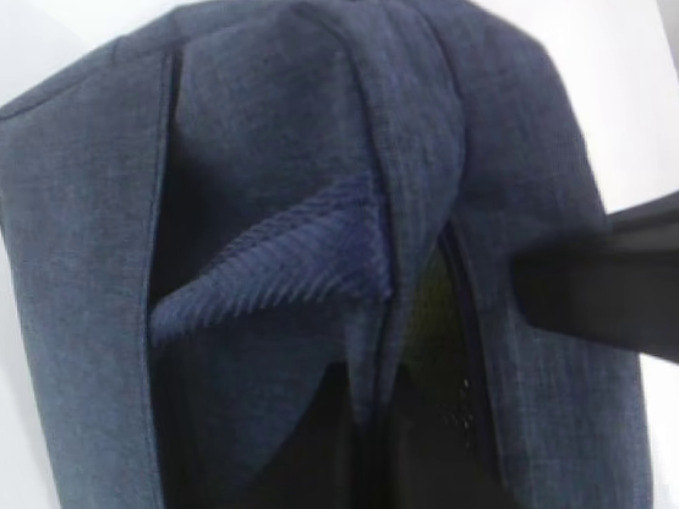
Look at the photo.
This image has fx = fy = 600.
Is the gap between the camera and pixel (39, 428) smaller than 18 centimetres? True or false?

False.

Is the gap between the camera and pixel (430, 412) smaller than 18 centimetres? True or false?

True.

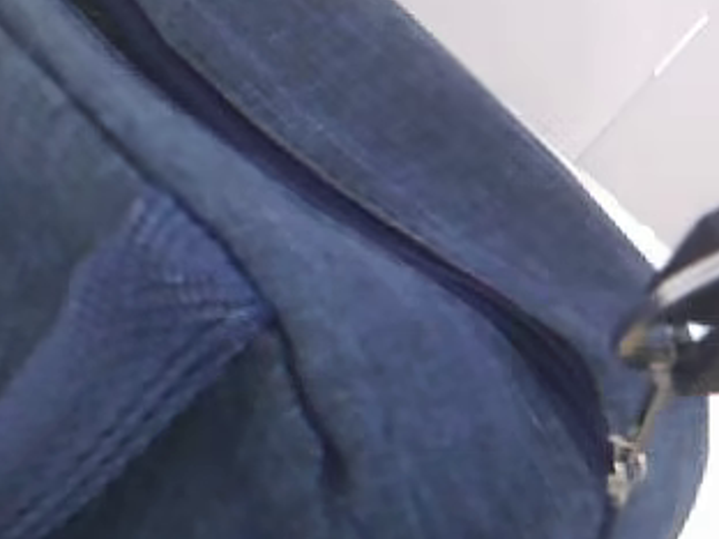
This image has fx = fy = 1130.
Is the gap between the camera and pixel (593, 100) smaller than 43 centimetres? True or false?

False.

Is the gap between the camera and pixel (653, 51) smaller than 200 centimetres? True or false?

True.

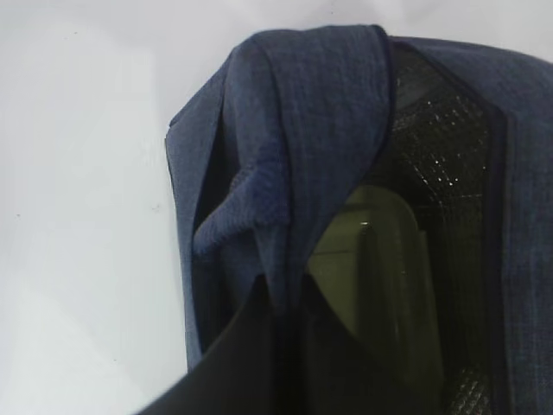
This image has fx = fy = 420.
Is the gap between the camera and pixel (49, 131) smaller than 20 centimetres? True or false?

False.

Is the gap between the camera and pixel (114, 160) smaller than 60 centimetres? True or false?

True.

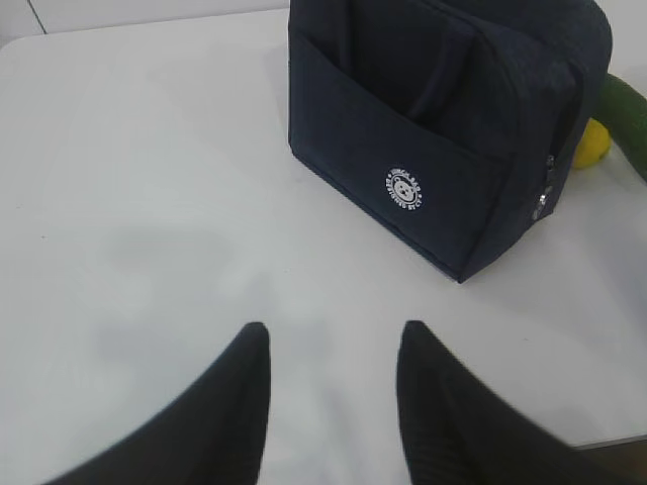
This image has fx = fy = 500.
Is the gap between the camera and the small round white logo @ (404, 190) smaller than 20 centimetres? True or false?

False.

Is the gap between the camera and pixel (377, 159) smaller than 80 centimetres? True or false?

True.

